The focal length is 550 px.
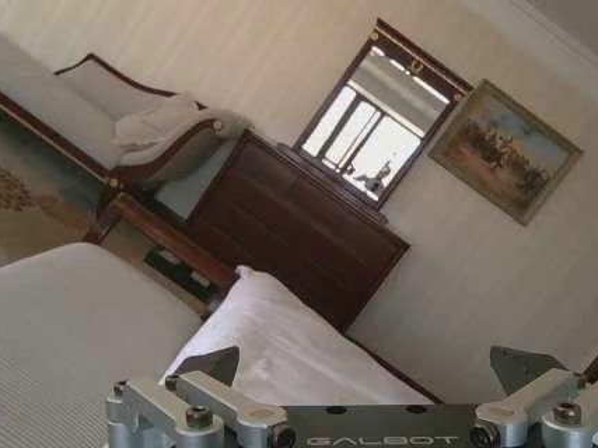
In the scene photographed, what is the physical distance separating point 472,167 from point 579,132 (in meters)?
0.723

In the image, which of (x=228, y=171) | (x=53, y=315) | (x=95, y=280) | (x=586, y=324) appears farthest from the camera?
(x=586, y=324)

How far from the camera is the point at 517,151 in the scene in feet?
11.556

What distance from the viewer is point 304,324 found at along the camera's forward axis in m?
1.598

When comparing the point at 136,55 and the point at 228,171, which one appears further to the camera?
the point at 136,55

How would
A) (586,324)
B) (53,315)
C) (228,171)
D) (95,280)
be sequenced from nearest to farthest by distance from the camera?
1. (53,315)
2. (95,280)
3. (228,171)
4. (586,324)

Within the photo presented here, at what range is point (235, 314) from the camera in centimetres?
146.3

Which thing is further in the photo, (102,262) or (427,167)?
(427,167)

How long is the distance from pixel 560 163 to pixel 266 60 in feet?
6.682

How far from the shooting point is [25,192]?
2.861 metres

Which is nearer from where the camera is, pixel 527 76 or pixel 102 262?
pixel 102 262

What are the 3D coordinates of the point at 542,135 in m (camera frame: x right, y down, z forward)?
(1.589, -0.579, 3.494)

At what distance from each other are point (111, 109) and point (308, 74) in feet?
4.199

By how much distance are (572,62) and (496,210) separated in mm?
1057

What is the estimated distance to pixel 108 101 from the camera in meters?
3.608

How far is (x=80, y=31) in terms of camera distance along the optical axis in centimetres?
374.0

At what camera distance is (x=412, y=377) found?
375.1 centimetres

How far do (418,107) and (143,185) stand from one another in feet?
5.802

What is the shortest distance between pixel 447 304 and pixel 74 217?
7.782 ft

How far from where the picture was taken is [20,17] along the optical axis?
3.770m

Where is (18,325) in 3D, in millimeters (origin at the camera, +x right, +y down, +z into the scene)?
(-561, 205, 1141)

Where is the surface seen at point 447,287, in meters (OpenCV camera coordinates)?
(1.011, 0.433, 3.682)

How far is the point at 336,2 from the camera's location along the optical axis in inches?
139.61
